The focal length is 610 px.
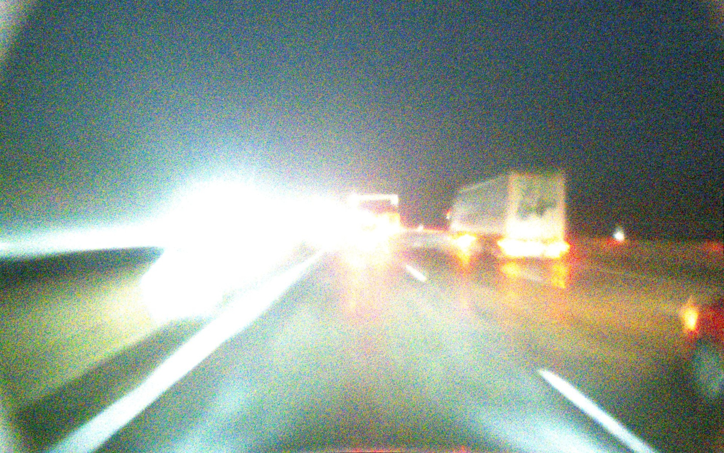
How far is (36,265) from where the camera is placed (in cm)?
946

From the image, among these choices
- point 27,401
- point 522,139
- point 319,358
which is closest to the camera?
point 27,401

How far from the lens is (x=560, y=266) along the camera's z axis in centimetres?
2672

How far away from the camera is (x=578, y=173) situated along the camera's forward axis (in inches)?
1042

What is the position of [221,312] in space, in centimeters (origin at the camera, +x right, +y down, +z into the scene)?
(-254, 149, 1058)

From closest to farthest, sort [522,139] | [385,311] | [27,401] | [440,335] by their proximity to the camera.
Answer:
[27,401]
[440,335]
[385,311]
[522,139]

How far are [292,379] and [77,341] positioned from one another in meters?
2.29

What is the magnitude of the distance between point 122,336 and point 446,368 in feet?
12.8

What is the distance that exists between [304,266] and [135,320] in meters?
14.5

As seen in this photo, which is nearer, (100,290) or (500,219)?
(100,290)

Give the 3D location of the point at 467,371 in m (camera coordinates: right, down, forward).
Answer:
(1.10, 1.55, 6.69)

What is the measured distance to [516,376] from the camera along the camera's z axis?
6352 mm

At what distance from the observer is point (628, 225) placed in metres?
29.7

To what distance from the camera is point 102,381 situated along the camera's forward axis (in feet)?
20.1

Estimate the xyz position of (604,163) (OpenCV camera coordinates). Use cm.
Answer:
(957, -229, 2464)

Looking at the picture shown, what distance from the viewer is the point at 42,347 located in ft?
18.7

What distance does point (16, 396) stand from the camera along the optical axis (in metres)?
4.96

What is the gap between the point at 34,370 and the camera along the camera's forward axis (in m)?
5.41

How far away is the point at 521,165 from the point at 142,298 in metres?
20.8

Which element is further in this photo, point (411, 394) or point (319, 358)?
point (319, 358)

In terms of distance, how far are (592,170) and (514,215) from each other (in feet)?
12.5

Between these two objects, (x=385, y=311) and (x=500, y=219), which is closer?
(x=385, y=311)

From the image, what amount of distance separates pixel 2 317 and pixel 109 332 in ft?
6.23
